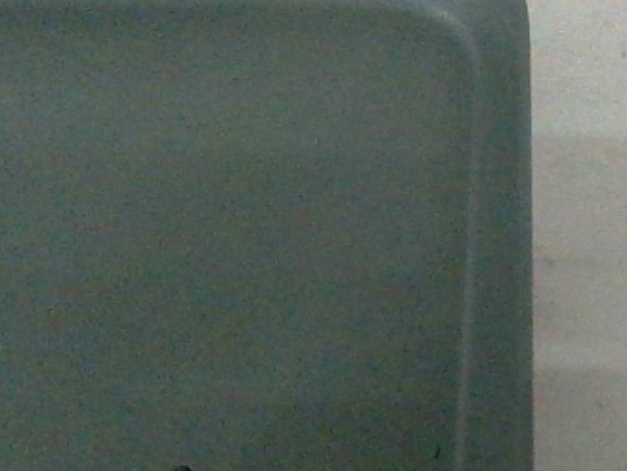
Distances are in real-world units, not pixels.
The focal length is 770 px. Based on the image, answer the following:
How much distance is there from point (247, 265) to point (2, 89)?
2.88 inches

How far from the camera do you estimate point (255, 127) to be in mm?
152

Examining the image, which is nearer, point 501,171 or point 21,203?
point 501,171

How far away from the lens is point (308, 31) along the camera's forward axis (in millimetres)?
166

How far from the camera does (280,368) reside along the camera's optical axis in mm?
119

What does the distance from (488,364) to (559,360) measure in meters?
0.01

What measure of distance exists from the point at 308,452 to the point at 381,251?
1.46 inches

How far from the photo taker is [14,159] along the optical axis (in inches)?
6.25

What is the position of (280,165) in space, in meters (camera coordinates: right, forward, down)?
(-0.006, 0.145, -0.013)

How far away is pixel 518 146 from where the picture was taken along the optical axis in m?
0.13

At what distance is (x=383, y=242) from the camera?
131mm

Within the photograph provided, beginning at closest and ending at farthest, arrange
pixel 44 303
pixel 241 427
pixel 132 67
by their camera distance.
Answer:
pixel 241 427 → pixel 44 303 → pixel 132 67

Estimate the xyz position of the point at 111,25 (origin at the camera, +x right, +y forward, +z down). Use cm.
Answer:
(-4.2, 17.7, -4.4)

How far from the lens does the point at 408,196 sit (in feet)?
0.45

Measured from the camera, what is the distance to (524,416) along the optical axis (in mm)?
100

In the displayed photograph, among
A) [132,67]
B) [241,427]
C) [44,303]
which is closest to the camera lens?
[241,427]

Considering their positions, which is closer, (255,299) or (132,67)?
(255,299)

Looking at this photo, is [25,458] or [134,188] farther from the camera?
[134,188]

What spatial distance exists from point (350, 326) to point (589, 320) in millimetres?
39

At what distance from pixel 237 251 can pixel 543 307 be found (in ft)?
0.17

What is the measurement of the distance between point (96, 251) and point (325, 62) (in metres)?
0.06

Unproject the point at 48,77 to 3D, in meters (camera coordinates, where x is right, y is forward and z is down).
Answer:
(-0.053, 0.171, -0.032)

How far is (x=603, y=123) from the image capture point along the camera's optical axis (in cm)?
14.5
